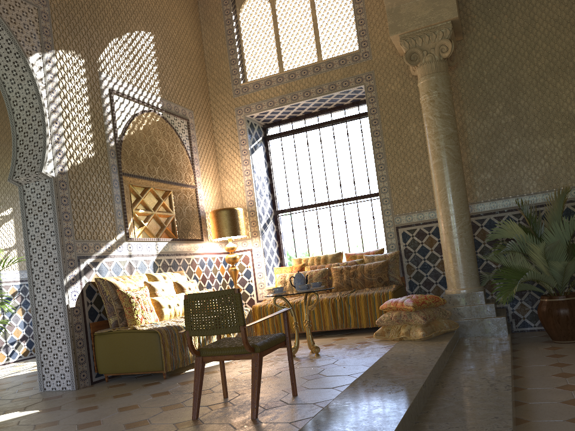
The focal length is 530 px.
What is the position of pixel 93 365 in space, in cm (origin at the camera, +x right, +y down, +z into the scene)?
(-292, 227, 784)

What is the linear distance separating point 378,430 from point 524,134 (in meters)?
7.72

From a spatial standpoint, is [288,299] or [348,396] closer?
[348,396]

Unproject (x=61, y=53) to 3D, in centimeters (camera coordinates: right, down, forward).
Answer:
(-352, -252, 840)

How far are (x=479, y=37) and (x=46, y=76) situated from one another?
306 inches

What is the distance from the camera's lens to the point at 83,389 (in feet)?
24.3

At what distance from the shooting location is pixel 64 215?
7.84 m

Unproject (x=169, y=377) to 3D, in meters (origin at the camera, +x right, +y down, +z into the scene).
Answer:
(-1.72, 2.36, 7.58)

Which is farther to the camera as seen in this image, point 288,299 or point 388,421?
point 288,299

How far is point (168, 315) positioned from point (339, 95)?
20.1 ft

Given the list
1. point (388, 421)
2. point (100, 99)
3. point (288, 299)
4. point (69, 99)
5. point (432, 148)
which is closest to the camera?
point (388, 421)

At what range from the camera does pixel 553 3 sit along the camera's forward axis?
9.91 m

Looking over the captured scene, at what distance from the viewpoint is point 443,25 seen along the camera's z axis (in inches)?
379

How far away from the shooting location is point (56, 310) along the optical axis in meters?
7.61

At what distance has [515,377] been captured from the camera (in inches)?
257

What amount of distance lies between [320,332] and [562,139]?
228 inches

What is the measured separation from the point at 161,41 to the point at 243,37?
89.0 inches

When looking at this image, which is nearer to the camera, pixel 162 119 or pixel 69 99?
pixel 69 99

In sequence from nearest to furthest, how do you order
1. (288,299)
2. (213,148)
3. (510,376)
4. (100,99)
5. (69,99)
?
(510,376)
(69,99)
(100,99)
(288,299)
(213,148)

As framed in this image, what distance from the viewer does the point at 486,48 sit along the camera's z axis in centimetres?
1031

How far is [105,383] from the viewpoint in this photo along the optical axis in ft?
25.5

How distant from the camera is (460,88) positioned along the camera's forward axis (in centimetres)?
1044

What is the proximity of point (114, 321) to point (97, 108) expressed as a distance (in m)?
3.58
